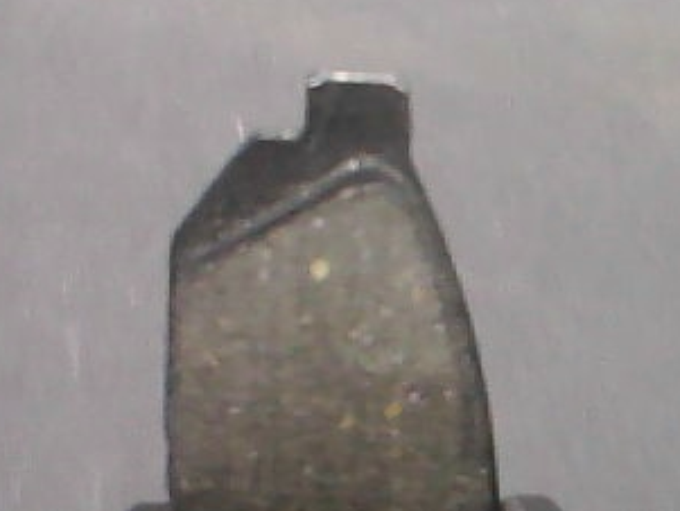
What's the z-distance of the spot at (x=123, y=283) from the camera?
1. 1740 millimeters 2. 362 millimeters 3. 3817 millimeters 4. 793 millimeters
2. 362 millimeters

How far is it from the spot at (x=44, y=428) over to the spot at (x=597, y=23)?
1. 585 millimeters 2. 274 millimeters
2. 274 millimeters

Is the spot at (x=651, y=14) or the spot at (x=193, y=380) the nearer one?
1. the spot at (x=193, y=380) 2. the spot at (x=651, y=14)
1. the spot at (x=193, y=380)

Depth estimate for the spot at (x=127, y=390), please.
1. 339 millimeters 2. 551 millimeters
1. 339 millimeters

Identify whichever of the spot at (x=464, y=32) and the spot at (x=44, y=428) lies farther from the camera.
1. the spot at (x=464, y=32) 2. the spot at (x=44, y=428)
1. the spot at (x=464, y=32)

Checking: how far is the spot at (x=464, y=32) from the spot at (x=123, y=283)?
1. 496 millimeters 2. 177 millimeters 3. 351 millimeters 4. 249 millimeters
2. 177 millimeters

